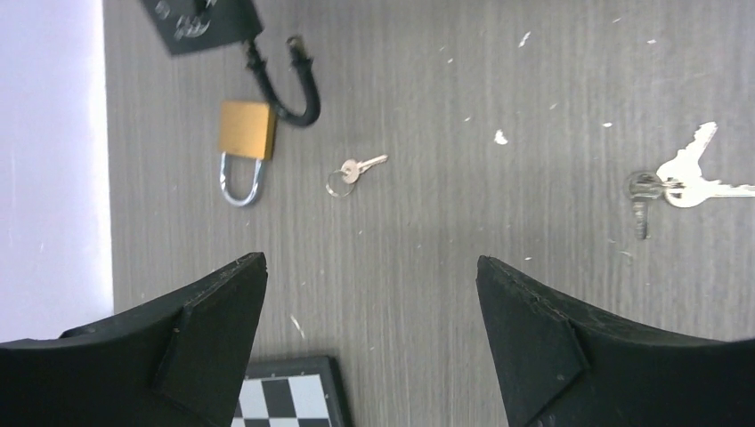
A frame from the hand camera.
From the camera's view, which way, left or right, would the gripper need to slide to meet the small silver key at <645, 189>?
right
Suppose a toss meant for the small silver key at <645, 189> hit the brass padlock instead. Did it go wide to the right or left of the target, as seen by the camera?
left
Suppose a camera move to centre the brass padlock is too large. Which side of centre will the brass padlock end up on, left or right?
right
